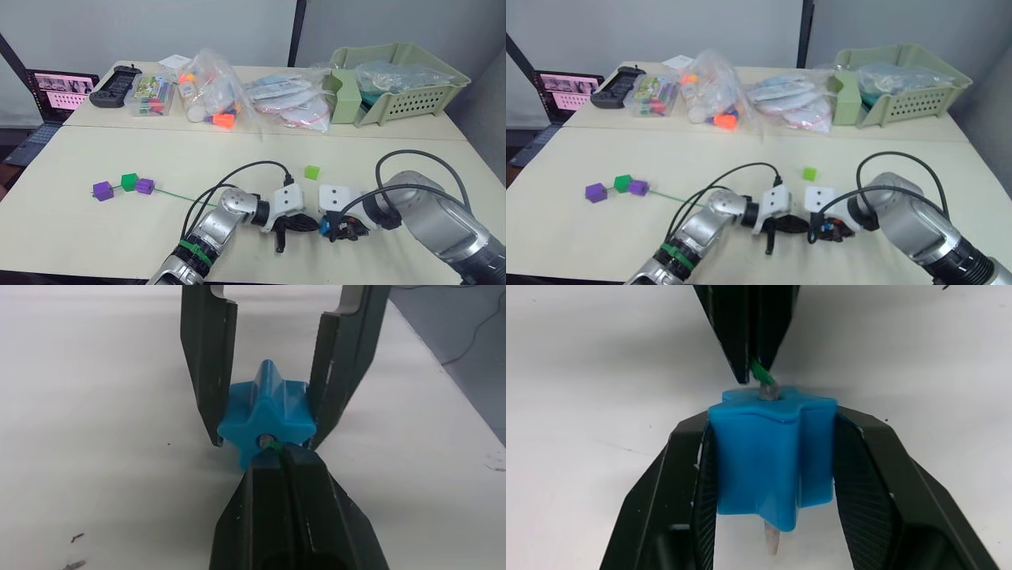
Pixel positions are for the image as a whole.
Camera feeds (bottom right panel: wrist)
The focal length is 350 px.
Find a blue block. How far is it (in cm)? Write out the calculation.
Position in the image: (771, 454)
Edges: (773, 400), (773, 527)
Size in the image = 527 - 400 = 127 px
Physical size ≈ 3.0 cm
Distance = focal length · physical size / size in the image = 350 · 3.0 / 127 = 8.3 cm
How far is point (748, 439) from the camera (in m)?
0.082
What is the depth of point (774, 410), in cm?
7.8
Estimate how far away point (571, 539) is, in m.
0.107
